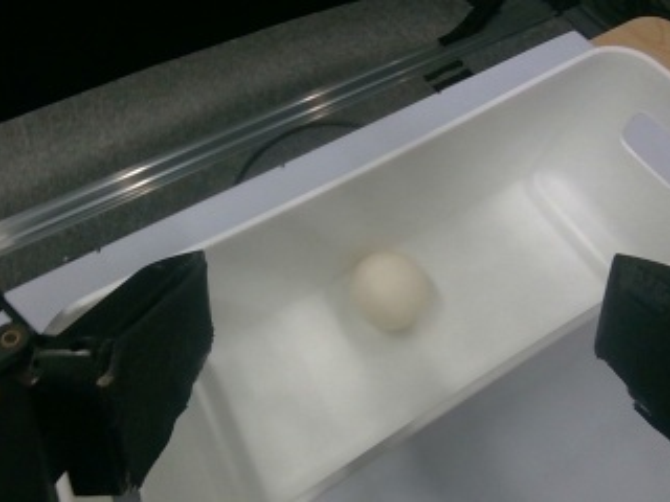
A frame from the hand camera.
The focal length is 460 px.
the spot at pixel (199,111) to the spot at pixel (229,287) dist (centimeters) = 114.1
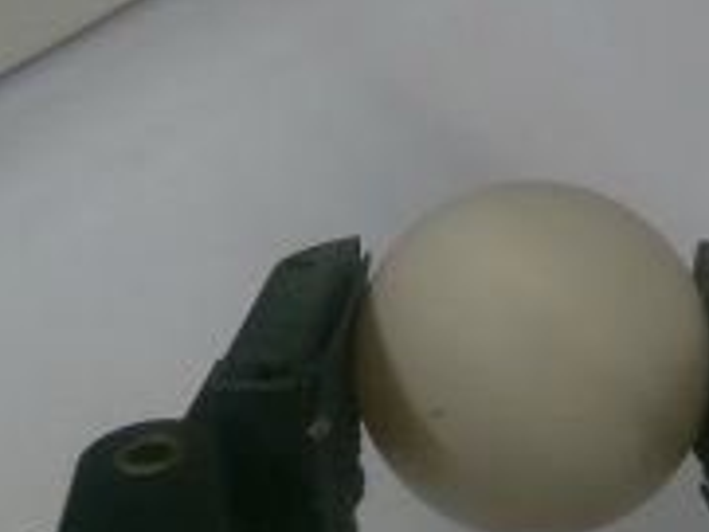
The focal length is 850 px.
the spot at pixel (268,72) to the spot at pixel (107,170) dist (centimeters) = 6.6
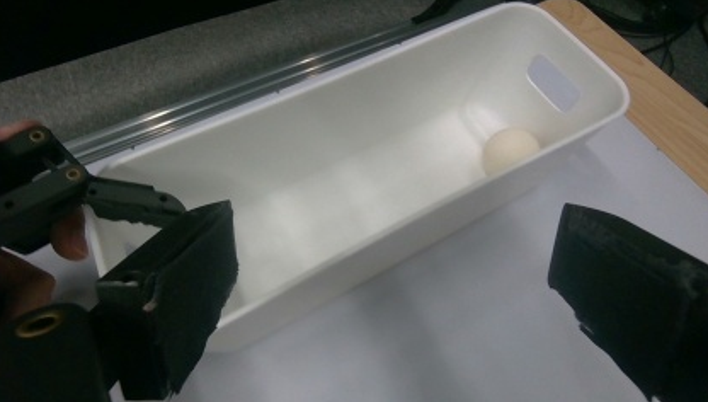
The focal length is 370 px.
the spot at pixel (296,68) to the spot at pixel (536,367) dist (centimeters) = 116.0
